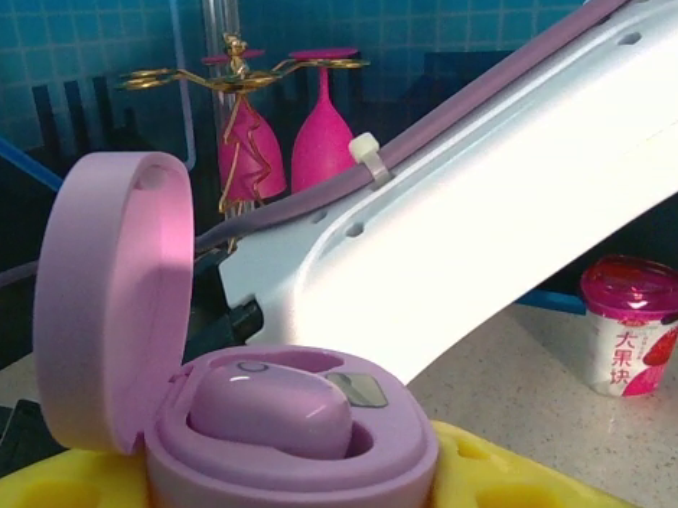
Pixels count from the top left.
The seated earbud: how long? 2.0 cm.
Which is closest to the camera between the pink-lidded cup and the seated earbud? The seated earbud.
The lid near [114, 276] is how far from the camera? 5.8 cm.
